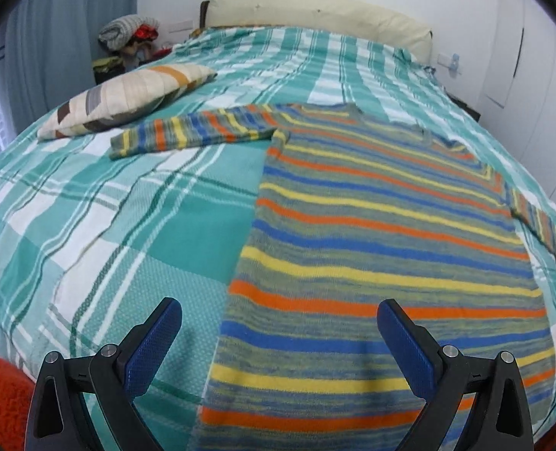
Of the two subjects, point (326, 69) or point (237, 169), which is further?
point (326, 69)

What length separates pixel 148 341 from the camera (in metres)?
0.073

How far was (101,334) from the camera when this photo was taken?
11.2 cm

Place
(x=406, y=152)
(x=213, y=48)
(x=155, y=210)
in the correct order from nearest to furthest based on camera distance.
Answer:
(x=155, y=210), (x=406, y=152), (x=213, y=48)

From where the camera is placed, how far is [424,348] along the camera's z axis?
0.211 ft

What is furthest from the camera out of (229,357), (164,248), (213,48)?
(213,48)

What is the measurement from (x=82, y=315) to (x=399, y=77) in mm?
1572

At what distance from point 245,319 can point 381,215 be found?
158mm

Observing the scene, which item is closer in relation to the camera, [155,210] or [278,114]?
[155,210]

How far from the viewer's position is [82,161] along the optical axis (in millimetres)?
257

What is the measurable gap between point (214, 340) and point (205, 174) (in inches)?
6.48

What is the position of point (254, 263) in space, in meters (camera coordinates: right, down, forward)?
(-0.017, 0.027, 0.163)

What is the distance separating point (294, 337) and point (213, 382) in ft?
0.187

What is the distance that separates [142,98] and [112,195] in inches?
9.31

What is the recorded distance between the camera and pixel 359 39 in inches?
43.39

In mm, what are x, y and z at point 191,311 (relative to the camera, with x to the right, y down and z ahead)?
(-55, 55, 137)

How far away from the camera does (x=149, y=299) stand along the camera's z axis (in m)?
0.137

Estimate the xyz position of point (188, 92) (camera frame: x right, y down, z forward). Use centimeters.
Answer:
(-20.3, -30.5, 44.7)

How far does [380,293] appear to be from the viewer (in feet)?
0.515

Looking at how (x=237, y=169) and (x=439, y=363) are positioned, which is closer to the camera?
(x=439, y=363)

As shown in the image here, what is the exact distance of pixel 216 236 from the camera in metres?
0.179

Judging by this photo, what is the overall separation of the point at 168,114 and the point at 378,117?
396mm

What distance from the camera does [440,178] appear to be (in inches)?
10.92
